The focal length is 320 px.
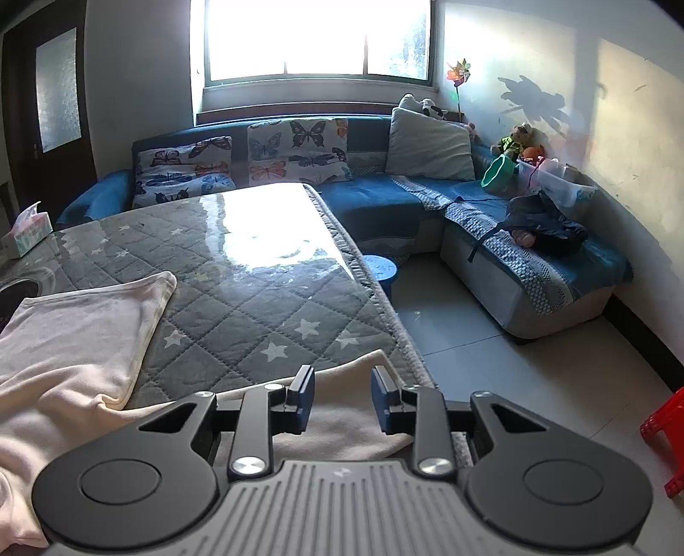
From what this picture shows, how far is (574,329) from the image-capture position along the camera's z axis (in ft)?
4.121

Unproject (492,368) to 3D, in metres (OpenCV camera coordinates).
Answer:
(0.578, 0.276, 1.105)

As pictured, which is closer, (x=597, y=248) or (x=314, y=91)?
(x=597, y=248)

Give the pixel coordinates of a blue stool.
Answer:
(381,267)

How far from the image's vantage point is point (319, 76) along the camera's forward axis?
2282 millimetres

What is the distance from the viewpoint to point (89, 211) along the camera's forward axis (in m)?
1.064

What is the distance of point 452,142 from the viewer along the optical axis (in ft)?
6.132

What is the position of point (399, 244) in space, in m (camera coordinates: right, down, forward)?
(0.300, -0.271, 1.620)

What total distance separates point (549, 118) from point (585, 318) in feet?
4.009

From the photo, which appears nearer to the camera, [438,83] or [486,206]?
[486,206]

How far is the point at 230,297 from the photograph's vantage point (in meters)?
0.324

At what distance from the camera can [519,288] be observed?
3.553ft

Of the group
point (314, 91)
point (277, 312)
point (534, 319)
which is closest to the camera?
point (277, 312)

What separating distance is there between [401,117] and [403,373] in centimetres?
204.6

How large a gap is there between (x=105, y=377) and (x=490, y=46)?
2.751 m

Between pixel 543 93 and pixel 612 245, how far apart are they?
40.80 inches

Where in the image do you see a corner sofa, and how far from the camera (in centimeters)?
[385, 201], 150.7 centimeters

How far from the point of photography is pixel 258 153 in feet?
5.595

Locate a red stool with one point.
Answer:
[667,424]

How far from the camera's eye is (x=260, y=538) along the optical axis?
0.122 ft
